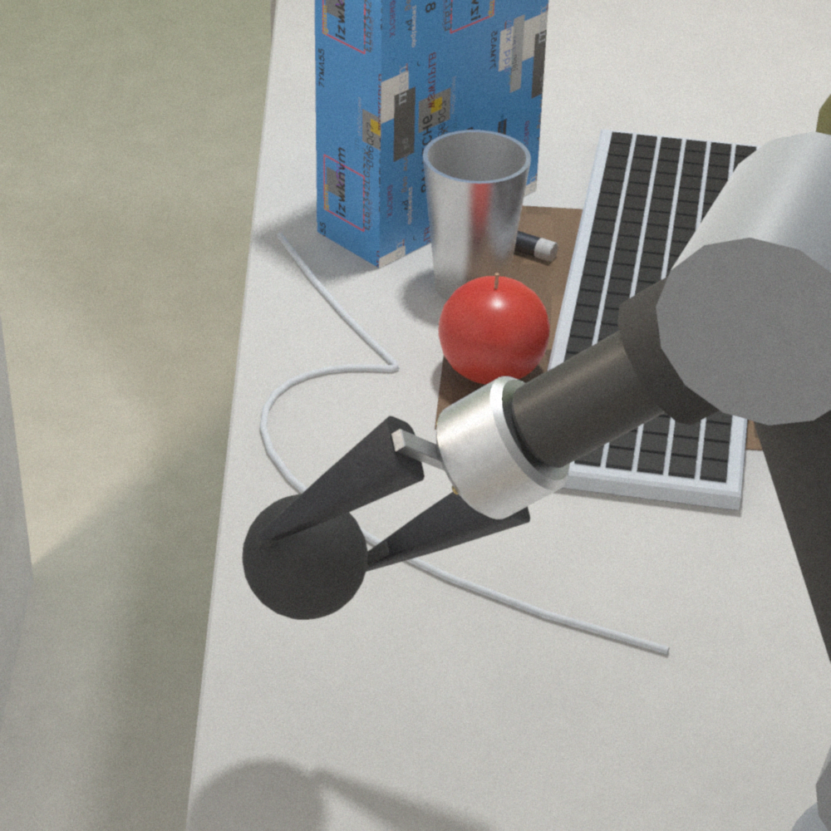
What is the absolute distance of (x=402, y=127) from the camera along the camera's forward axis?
4.483ft

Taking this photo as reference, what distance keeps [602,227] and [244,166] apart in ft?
5.514

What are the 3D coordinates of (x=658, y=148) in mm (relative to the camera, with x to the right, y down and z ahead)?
(186, -204, 1536)

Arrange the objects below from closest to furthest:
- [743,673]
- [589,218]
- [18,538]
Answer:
1. [743,673]
2. [589,218]
3. [18,538]

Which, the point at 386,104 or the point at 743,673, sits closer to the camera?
the point at 743,673

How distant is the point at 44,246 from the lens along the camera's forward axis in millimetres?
2860

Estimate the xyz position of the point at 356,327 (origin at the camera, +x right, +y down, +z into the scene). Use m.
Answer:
(-0.040, -0.059, 1.352)

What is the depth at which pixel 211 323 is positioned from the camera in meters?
2.713

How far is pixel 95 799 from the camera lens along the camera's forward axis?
202.9 cm

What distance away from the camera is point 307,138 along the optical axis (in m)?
1.566

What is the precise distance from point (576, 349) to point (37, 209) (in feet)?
5.815

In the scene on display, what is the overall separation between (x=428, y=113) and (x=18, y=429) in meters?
1.265

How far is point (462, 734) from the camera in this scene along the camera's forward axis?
1.058m

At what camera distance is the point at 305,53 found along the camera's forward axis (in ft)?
5.519

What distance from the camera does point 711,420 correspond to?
1255 millimetres

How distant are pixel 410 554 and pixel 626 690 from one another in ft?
0.537

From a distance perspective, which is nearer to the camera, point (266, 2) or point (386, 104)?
point (386, 104)

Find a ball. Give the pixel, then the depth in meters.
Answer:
(306, 565), 0.968 meters
